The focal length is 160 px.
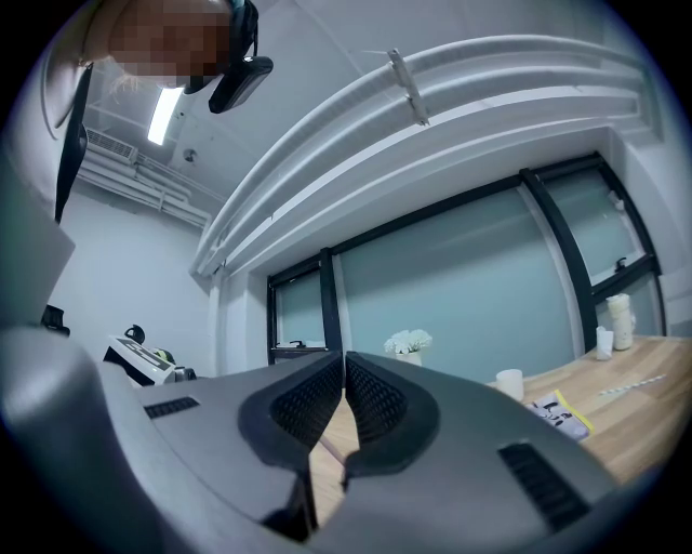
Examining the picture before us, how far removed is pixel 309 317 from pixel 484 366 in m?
1.362

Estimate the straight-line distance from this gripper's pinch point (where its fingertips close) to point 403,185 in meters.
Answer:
0.988

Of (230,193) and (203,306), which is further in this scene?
(230,193)

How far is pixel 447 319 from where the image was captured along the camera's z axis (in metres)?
0.863

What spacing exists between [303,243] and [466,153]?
1293 mm

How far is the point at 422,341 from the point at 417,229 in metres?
0.898

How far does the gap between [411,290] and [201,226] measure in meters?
2.818

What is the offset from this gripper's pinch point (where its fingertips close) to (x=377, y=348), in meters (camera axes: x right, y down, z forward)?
(0.222, 0.463, 0.951)

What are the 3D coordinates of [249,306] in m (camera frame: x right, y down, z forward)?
(-1.035, 0.345, 1.565)

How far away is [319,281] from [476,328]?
1235mm

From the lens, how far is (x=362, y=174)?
3.215 feet

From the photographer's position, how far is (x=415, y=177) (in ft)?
2.662

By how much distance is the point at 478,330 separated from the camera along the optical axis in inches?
29.47

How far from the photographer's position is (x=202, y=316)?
1.801 meters

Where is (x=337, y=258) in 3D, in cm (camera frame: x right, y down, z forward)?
(-7.9, -14.3, 143.2)

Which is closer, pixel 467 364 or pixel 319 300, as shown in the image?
pixel 467 364

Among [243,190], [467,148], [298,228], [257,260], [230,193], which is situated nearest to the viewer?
[467,148]

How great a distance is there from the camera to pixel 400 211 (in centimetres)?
106.0

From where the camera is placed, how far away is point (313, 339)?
4.528 feet

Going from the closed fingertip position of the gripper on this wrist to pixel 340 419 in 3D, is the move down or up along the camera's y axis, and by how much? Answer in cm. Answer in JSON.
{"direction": "down", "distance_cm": 45.5}

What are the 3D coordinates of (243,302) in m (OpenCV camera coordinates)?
(-1.114, 0.305, 1.583)

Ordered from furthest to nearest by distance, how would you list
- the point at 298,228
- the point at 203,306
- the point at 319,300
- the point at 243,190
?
the point at 203,306
the point at 319,300
the point at 298,228
the point at 243,190

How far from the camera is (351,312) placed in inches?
48.80

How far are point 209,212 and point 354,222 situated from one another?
8.087 feet

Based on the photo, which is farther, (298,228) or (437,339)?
(298,228)

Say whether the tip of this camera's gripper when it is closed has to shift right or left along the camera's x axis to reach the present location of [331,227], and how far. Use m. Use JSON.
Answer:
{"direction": "left", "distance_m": 0.105}

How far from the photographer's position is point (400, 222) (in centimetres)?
112.3
